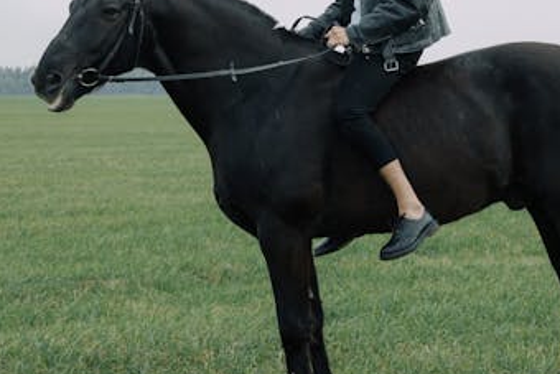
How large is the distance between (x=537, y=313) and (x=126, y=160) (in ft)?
81.2

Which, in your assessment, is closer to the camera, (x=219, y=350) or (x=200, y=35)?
(x=200, y=35)

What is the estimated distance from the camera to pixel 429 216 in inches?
243

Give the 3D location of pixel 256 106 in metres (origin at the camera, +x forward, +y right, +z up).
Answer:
(6.32, -0.15, 0.51)

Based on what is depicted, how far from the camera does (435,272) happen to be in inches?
463

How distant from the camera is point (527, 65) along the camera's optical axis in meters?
6.45

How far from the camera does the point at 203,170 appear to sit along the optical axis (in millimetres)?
28419

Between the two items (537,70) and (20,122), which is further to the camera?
(20,122)

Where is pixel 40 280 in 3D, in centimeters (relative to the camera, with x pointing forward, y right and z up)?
(1196, -273, -106)

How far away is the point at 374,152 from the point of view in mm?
6050

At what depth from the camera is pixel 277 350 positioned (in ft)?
26.8

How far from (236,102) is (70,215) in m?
12.9

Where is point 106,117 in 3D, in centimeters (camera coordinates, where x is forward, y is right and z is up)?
(7887, -1328, 537)

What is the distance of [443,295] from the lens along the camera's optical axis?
10.3 metres

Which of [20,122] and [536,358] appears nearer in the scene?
[536,358]

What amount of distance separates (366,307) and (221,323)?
152 cm

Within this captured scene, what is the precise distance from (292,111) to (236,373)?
7.41 ft

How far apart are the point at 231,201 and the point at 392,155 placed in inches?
41.4

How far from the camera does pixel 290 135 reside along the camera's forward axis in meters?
6.19

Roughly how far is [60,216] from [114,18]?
504 inches

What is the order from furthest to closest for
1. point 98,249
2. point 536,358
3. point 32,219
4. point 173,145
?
1. point 173,145
2. point 32,219
3. point 98,249
4. point 536,358

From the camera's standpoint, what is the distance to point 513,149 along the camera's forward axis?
6492mm

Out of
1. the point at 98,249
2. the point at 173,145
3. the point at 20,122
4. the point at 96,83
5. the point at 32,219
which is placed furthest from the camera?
the point at 20,122
